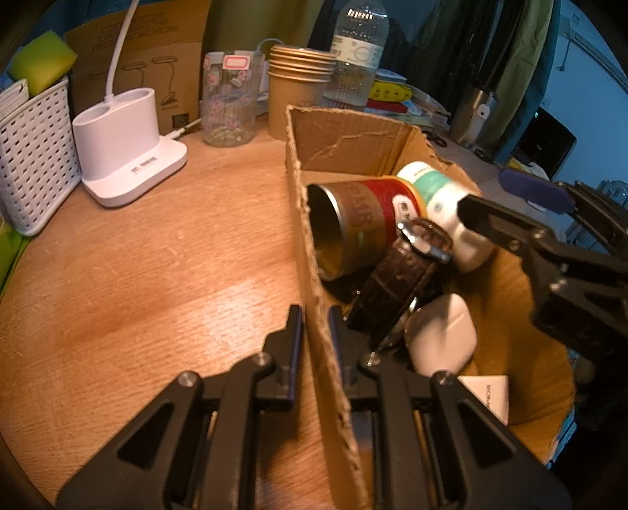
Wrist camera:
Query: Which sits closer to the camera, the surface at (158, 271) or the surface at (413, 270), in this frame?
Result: The surface at (413, 270)
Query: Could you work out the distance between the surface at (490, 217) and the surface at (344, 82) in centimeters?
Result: 23.8 cm
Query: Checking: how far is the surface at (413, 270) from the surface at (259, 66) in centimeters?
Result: 22.7 cm
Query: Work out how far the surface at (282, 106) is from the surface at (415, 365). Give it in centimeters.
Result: 26.4 cm
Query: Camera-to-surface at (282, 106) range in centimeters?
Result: 22.7 cm
